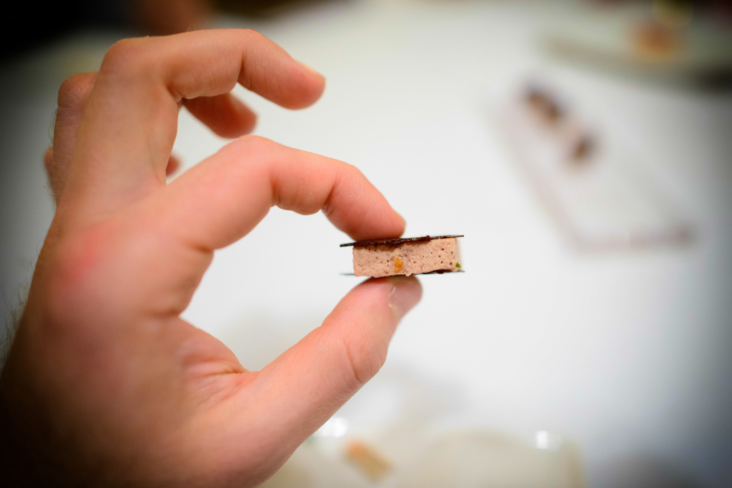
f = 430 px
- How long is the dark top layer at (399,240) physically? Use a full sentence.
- The estimated length of the dark top layer at (399,240) is 3.5 cm.
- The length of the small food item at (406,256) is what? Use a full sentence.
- The object referred to as the small food item at (406,256) is roughly 3.0 cm long.
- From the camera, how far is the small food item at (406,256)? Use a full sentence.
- The small food item at (406,256) sits 12.4 cm from the camera.
